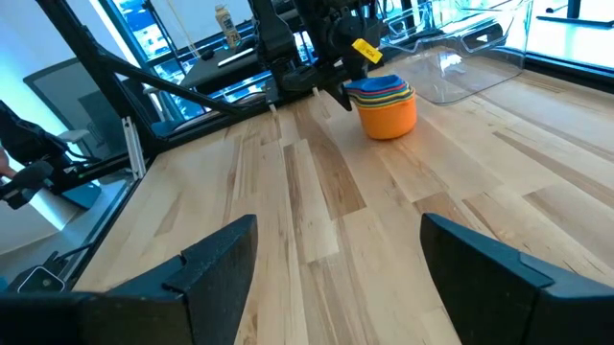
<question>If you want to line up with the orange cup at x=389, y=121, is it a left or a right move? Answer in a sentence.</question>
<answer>The side of the gripper that the orange cup at x=389, y=121 is on is the right.</answer>
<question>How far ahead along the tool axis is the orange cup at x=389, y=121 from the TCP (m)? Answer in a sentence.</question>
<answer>In the pointing direction, the distance still to close between the jaws and the orange cup at x=389, y=121 is 0.331 m.</answer>
